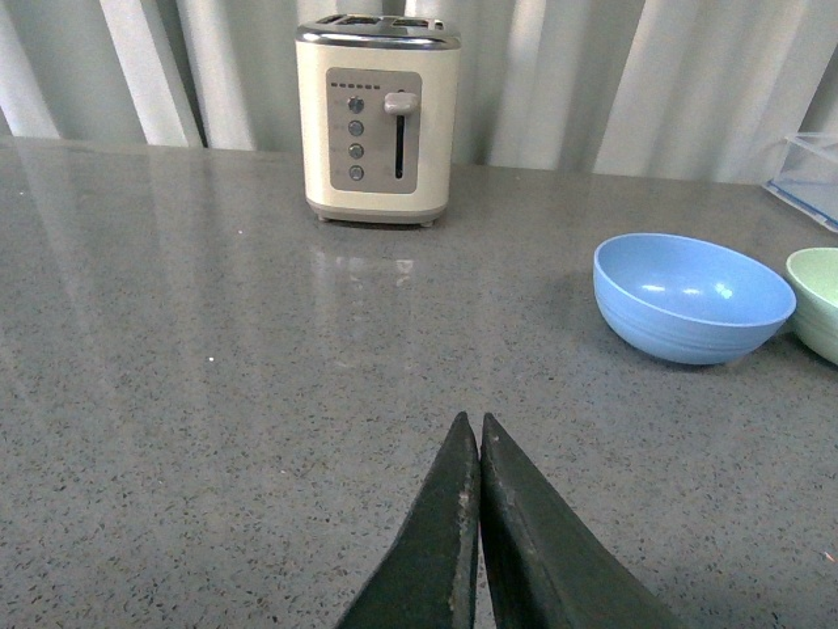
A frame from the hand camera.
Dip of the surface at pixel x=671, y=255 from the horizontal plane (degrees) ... 76
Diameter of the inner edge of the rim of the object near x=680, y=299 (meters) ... 0.128
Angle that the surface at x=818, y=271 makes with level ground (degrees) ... 67
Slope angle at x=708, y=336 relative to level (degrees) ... 75
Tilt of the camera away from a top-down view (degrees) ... 58
